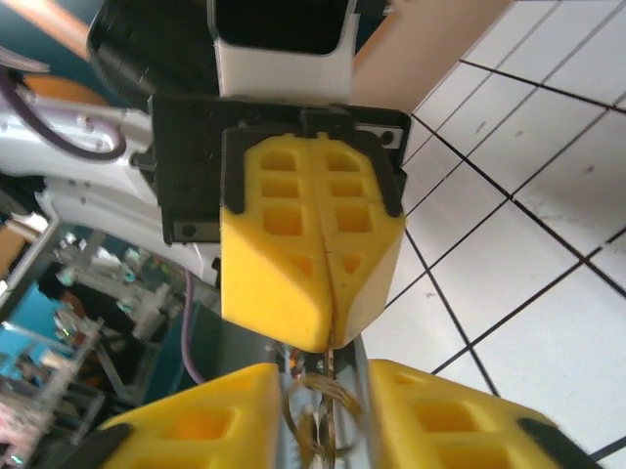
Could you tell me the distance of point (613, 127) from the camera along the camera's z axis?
0.296m

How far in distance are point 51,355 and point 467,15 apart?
310.2 centimetres

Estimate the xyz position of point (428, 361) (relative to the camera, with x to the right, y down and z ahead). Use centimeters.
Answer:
(9.7, 10.2, 32.0)

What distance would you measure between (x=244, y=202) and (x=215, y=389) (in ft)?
0.151

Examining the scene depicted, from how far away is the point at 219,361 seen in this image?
0.682 meters

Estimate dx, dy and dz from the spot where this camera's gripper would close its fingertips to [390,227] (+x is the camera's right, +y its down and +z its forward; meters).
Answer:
(0.019, -0.037, 0.011)

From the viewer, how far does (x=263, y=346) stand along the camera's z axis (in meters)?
0.576

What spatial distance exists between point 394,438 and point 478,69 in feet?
1.823

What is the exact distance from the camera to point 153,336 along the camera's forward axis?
4.398ft

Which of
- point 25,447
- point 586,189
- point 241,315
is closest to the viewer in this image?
point 241,315

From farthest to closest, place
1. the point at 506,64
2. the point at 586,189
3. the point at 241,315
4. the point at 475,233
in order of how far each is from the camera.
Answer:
the point at 506,64 > the point at 475,233 > the point at 586,189 > the point at 241,315

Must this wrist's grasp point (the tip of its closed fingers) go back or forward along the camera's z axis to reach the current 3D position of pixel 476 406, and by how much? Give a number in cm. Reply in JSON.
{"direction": "back", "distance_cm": 2.6}

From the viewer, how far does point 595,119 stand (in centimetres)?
31.4

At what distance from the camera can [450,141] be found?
472 mm

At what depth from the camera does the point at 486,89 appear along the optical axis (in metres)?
0.469

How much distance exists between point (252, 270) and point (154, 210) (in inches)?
12.99

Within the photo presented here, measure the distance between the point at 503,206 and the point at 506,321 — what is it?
114mm

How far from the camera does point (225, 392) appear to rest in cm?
7.5

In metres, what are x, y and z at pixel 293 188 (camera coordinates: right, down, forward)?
(-0.005, -0.014, 0.110)

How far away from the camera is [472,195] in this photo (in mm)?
385

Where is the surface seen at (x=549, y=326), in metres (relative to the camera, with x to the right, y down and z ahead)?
(0.157, 0.059, 0.255)

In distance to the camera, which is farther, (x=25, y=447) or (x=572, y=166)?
(x=25, y=447)

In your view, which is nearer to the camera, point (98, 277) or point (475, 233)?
point (475, 233)

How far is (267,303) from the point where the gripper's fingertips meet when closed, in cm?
2.3

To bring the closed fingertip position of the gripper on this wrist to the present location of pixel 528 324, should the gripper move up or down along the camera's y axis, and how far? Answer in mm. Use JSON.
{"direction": "down", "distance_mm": 26}

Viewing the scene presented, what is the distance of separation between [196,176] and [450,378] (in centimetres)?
24.8

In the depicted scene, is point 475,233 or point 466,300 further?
point 475,233
